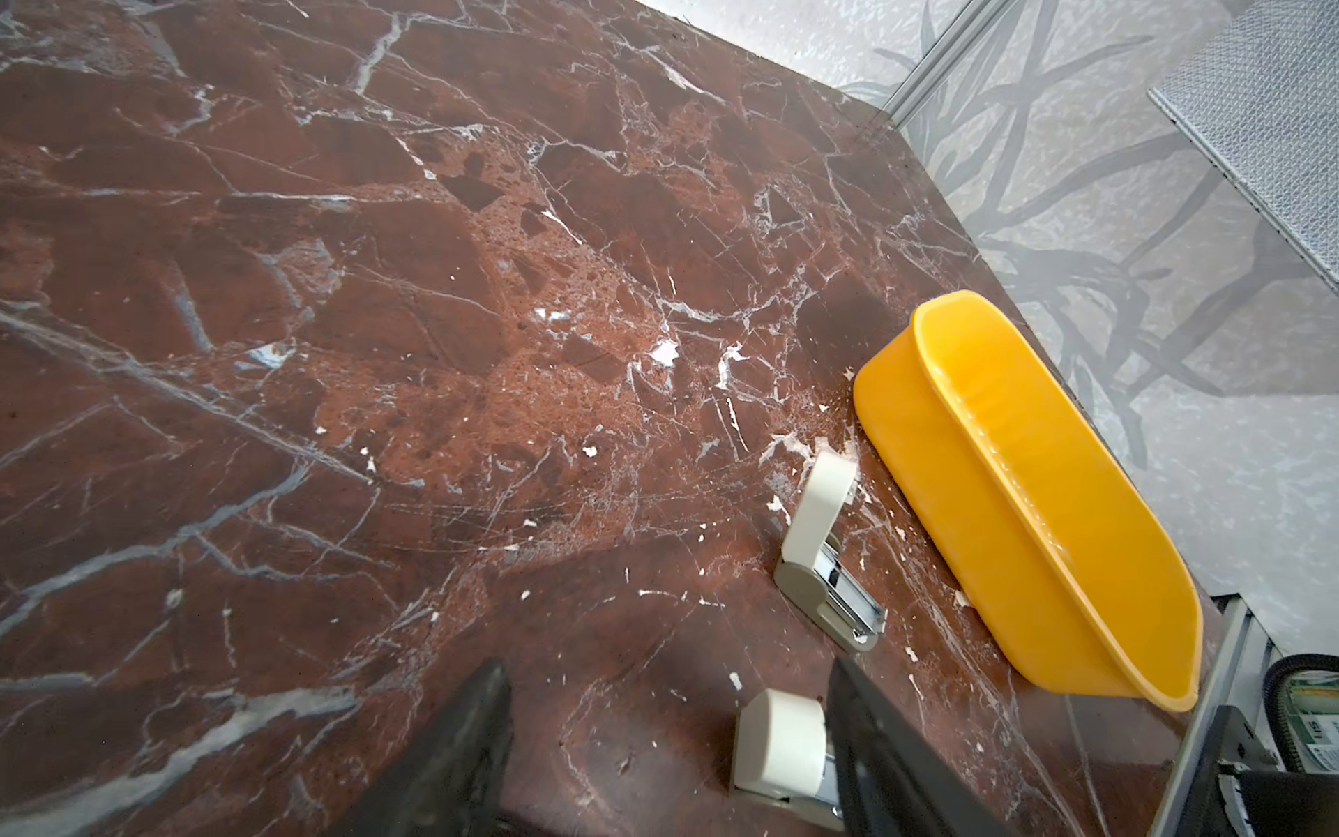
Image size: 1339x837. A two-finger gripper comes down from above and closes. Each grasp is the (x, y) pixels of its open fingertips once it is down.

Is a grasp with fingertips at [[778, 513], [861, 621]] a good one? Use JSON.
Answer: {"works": false, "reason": "finger_hits_object"}

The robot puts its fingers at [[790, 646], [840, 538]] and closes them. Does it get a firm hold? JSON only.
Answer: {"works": true}

